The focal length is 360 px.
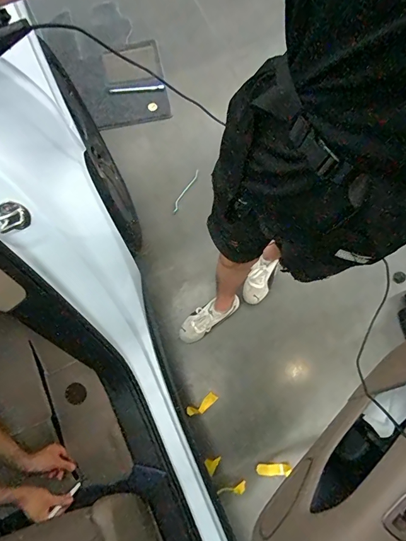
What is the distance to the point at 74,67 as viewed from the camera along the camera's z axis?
60.45 inches

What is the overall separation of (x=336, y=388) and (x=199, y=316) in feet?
2.014

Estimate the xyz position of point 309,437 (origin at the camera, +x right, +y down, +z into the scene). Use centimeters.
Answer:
(39.8, 62.8, 135.8)

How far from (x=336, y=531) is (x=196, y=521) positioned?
0.524 metres

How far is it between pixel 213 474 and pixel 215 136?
139.9 cm

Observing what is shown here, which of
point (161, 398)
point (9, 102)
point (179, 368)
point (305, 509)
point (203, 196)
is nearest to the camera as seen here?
point (9, 102)

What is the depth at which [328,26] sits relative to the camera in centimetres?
35.9

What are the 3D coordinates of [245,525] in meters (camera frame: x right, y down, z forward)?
(0.144, 0.864, 1.228)

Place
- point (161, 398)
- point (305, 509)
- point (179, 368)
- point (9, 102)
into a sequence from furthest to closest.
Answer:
point (179, 368), point (161, 398), point (305, 509), point (9, 102)

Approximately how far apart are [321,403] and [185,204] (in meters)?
0.973

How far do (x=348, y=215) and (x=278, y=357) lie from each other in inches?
42.25

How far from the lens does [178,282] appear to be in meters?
1.494

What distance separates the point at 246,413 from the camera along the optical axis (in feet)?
4.573

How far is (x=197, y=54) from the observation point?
68.13 inches

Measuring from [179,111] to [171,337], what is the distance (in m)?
1.004

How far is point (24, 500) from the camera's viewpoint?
2.956 feet

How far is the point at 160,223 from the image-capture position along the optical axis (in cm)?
152.1

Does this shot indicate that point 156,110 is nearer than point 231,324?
No

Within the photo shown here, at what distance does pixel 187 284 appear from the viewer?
149.7cm

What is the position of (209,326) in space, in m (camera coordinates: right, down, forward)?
(0.025, 0.210, 1.361)

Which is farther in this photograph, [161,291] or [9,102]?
[161,291]

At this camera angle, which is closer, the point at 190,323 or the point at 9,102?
the point at 9,102

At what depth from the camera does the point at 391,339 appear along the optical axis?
1.345m
